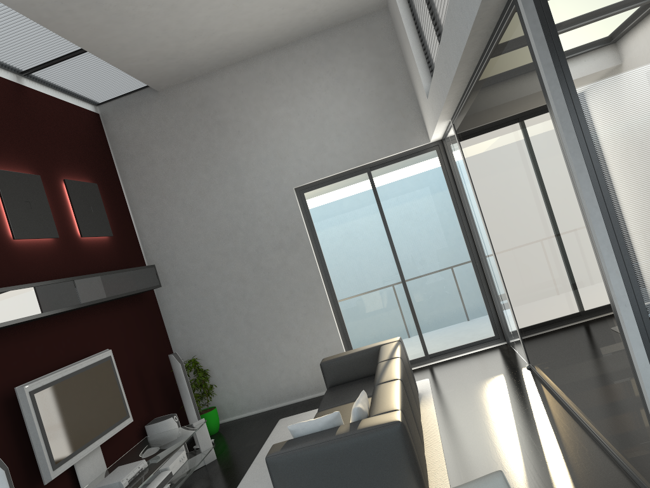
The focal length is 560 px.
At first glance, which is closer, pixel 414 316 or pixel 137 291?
pixel 137 291

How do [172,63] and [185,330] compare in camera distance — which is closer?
[172,63]

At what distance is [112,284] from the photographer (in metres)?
6.08

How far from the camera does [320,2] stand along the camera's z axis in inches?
253

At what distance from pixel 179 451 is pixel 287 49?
5.01 m

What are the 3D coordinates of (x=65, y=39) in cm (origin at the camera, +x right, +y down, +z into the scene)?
(-261, -206, 566)

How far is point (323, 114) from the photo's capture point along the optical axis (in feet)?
23.9

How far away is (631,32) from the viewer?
8.31 ft

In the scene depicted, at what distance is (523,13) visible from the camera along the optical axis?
8.53 ft

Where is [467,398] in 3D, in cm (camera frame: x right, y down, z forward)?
(139, 151, 549)

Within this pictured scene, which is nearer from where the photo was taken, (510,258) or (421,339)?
(510,258)

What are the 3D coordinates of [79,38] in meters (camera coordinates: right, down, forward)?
(-2.41, -2.01, 5.52)

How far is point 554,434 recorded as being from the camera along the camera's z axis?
4.14m

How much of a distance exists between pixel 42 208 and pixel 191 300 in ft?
8.03

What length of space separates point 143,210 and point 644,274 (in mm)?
6442

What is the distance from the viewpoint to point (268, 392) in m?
7.49

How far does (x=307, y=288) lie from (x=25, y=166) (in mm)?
3537

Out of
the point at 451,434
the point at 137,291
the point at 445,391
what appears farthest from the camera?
the point at 137,291

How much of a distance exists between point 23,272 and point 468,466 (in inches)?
166

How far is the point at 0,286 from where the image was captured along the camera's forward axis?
4868 millimetres

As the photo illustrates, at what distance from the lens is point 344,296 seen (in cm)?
742

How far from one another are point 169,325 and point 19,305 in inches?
123

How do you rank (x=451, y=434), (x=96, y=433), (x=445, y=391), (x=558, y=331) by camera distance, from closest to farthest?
(x=558, y=331), (x=451, y=434), (x=96, y=433), (x=445, y=391)
